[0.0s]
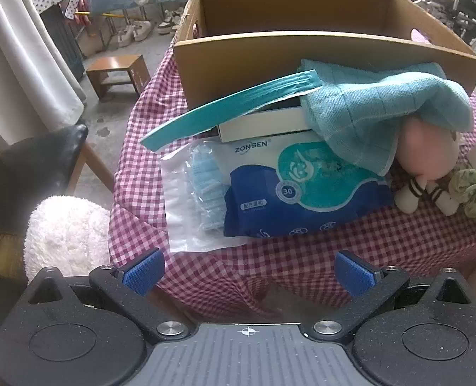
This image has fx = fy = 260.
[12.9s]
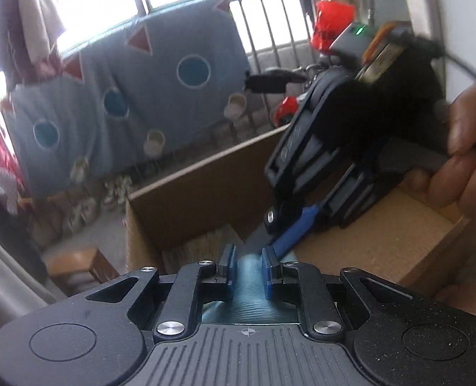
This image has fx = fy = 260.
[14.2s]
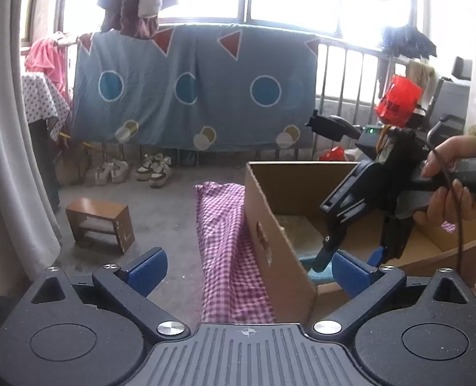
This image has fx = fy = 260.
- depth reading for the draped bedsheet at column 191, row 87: 157.6 centimeters
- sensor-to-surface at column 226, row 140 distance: 176.6 centimeters
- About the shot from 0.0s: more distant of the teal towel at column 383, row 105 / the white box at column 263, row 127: the white box
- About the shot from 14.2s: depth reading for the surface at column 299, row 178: 44.3 centimeters
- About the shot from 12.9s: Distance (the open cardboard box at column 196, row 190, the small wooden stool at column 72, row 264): 88.7 centimeters
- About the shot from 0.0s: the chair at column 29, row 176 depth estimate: 36.8 centimeters
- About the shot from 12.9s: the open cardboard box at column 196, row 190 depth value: 34.7 centimeters
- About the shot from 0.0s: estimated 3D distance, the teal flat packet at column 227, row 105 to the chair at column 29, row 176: 43.5 centimeters
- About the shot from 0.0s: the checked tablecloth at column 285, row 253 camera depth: 21.4 centimeters
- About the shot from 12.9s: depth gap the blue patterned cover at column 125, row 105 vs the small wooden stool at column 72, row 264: 53.7 centimeters
